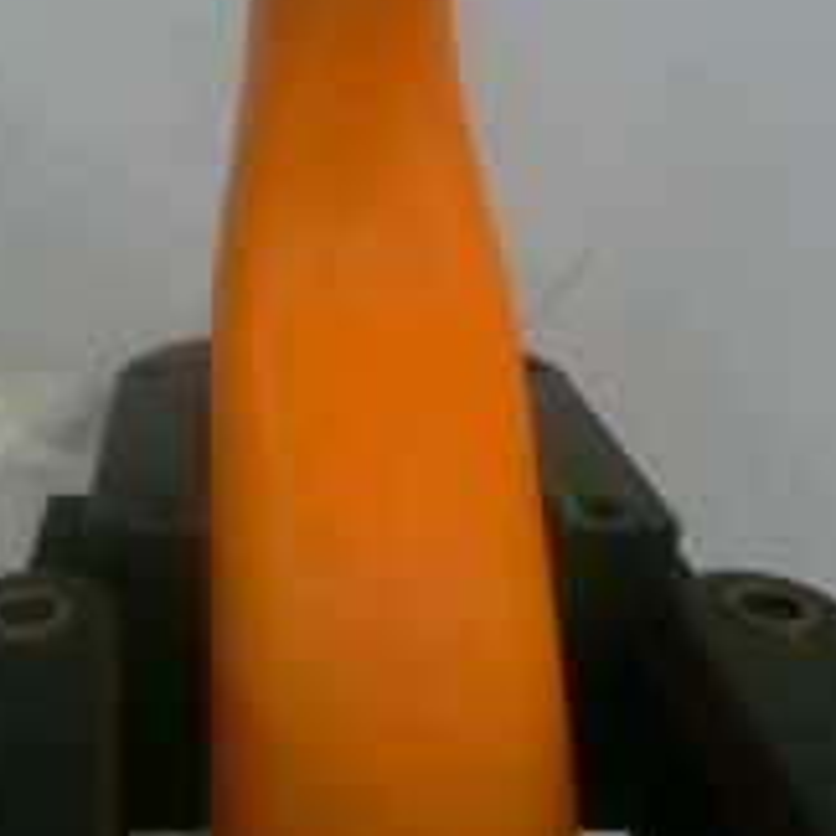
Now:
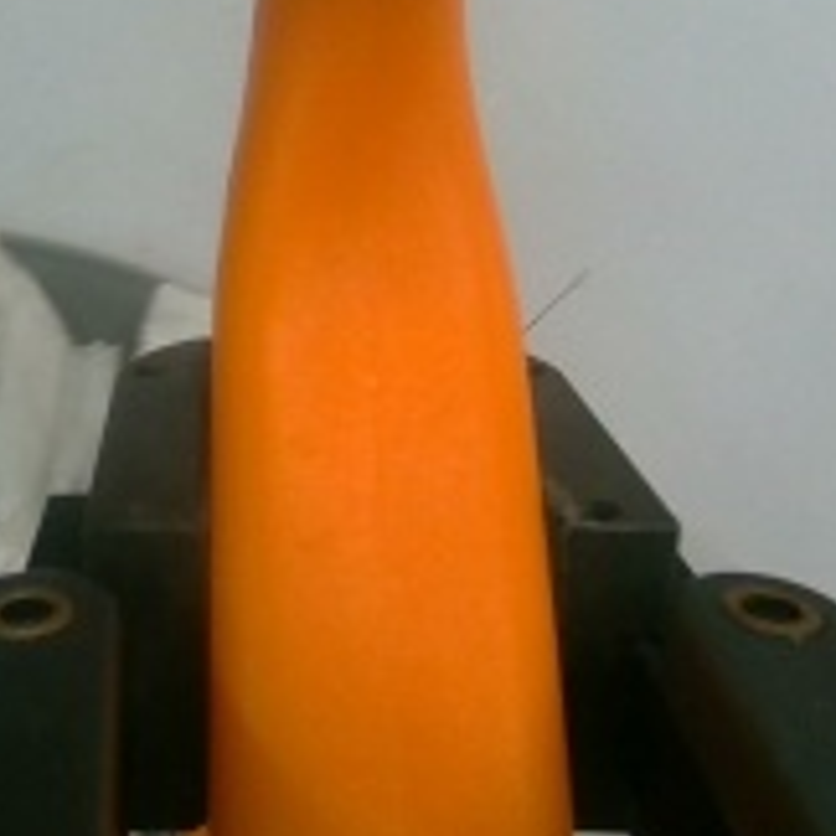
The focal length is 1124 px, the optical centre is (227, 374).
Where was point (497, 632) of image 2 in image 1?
moved
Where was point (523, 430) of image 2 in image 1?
on the gripper
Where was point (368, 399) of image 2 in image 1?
moved
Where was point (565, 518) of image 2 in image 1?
on the gripper
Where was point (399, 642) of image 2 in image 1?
moved
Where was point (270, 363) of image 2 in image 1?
moved
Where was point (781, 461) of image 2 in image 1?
[32, 169]
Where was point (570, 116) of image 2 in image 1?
out of view
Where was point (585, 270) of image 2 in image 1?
out of view
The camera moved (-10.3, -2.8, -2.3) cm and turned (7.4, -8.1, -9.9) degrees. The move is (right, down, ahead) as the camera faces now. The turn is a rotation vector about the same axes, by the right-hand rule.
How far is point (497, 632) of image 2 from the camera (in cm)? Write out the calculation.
Match in image 1: it moved, so can't triangulate
Estimated depth ~ 7.2 cm
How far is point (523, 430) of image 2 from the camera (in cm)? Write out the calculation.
Match in image 1: it moves with the camera, so can't triangulate
Estimated depth ~ 8.2 cm
